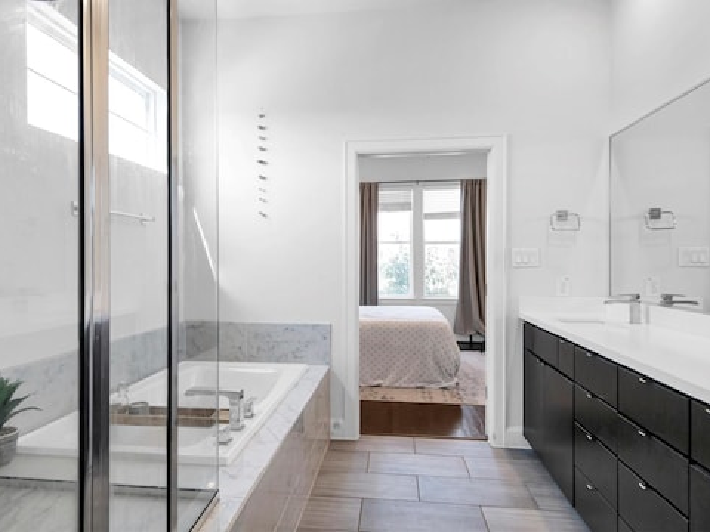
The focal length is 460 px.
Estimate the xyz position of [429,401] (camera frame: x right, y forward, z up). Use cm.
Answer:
(62, 385, -113)

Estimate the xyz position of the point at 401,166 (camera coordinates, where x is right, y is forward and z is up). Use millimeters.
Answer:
(661, 6578, 1424)

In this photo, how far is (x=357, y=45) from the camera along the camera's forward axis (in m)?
3.08

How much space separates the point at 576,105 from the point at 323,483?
2749 millimetres

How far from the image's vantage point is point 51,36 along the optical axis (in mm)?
1044

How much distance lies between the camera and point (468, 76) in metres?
3.01

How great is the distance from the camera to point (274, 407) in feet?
7.32

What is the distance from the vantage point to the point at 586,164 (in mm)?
2952

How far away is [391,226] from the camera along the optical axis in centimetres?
669

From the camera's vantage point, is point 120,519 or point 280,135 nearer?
point 120,519

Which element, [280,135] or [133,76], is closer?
[133,76]

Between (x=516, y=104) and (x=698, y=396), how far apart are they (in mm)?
2220

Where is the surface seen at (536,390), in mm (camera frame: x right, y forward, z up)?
(1055, 2703, -729)

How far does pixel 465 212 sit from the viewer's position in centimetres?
642

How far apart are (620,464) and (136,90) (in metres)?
2.00

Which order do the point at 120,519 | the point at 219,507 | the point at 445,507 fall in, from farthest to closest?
the point at 445,507 > the point at 219,507 > the point at 120,519

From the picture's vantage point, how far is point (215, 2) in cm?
170

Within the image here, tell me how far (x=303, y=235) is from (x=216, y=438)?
5.84 feet

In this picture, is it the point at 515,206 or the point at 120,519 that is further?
the point at 515,206

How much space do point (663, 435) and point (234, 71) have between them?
10.3 feet

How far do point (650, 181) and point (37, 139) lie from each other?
2765mm

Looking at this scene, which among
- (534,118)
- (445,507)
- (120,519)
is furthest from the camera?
(534,118)

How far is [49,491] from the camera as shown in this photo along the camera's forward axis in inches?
41.3
